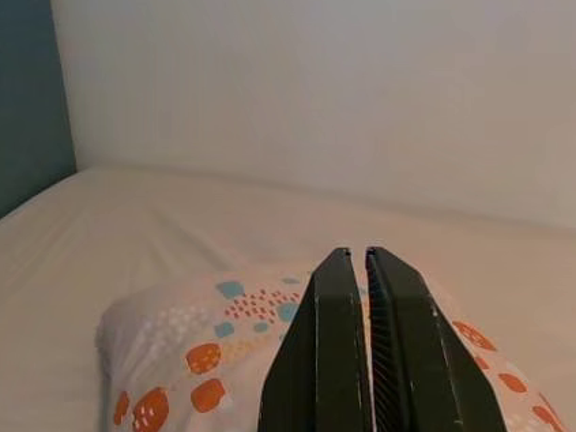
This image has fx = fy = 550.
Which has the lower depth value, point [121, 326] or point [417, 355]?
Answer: point [417, 355]
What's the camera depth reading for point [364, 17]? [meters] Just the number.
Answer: 0.843
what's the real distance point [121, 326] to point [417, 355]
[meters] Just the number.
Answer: 0.518
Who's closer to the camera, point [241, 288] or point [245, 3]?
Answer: point [241, 288]
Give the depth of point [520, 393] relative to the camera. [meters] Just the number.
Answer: 0.430
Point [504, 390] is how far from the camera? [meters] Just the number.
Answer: 0.425
